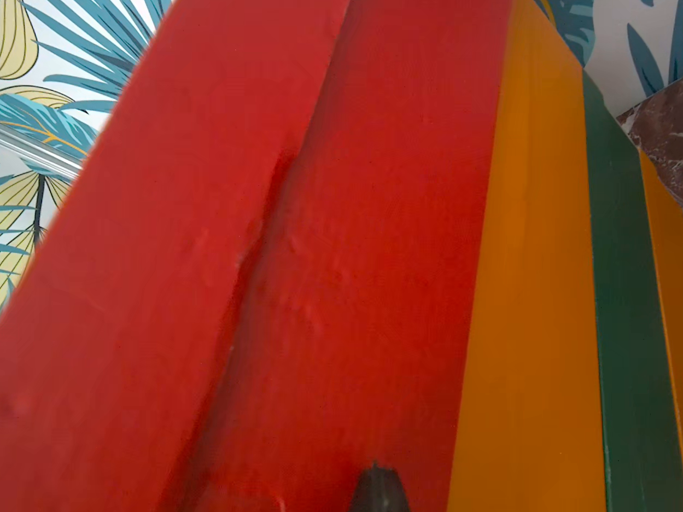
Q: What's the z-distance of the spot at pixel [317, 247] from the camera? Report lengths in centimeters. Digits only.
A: 10.1
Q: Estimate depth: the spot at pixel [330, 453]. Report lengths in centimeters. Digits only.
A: 8.8
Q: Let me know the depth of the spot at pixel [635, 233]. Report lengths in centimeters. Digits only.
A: 27.8
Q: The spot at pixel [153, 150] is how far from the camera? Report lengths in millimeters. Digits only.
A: 85
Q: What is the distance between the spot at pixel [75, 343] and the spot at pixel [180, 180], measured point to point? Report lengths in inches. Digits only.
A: 1.4
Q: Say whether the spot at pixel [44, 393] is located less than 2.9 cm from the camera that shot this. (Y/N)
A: N
